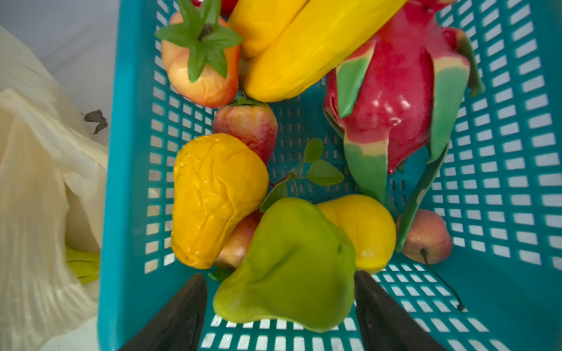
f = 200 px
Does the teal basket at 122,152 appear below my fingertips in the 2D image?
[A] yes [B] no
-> [B]
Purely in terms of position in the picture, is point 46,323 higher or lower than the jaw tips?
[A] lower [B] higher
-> [A]
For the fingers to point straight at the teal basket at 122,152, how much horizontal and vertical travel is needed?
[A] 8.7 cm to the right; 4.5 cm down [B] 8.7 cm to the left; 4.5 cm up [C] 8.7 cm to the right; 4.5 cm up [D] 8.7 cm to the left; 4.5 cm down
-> [B]
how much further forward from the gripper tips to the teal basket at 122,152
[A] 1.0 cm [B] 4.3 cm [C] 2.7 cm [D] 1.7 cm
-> [B]
